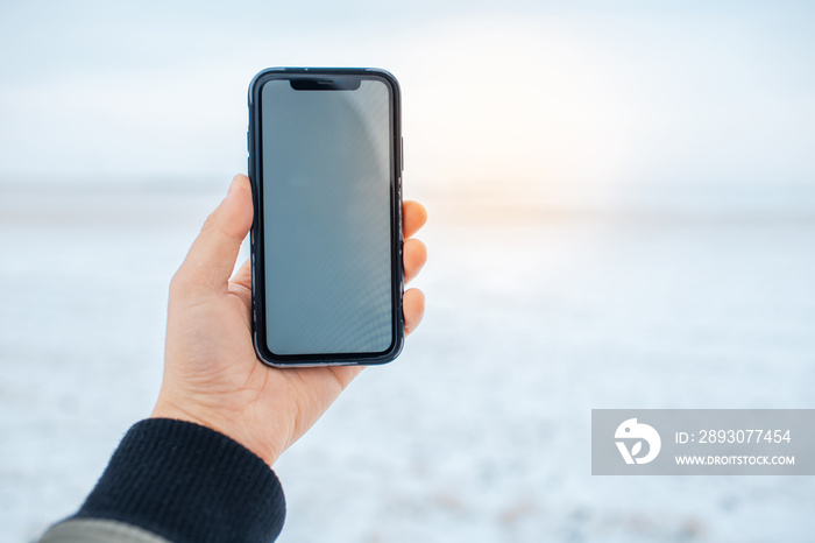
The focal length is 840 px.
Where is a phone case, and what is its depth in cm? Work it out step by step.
Location: (259, 221)
Edge pixels: (317, 68), (328, 364)
Span in pixels = sqrt((328 - 317)^2 + (364 - 68)^2) = 296 px
Physical span ≈ 15.2 cm
Depth = focal length * physical span / span in pixels = 840 * 15.2 / 296 = 43.1 cm
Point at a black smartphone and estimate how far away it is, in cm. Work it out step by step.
Location: (325, 217)
Edge pixels: (320, 68), (330, 364)
Span in pixels = sqrt((330 - 320)^2 + (364 - 68)^2) = 296 px
Physical span ≈ 15.3 cm
Depth = focal length * physical span / span in pixels = 840 * 15.3 / 296 = 43.4 cm
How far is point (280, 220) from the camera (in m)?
0.432
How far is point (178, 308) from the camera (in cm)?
42.0
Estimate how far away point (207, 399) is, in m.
0.416
